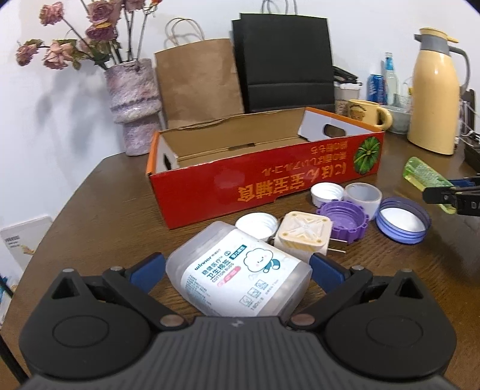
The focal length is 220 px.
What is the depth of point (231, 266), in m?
0.136
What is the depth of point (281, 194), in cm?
27.1
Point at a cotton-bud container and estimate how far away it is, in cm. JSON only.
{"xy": [240, 271], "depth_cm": 13.2}
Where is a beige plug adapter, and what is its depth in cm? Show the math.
Position in the image: (303, 235)
Endpoints: (276, 231), (329, 242)
Span in pixels = √((329 - 276)² + (242 - 231)²) = 54 px
Physical span ≈ 4.3 cm
Distance from the camera = focal length · physical span / span in pixels = 220 · 4.3 / 54 = 17.5 cm
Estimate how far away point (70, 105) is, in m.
0.501
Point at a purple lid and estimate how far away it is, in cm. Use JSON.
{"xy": [343, 220], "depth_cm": 21.1}
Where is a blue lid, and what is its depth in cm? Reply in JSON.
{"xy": [402, 219], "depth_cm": 20.8}
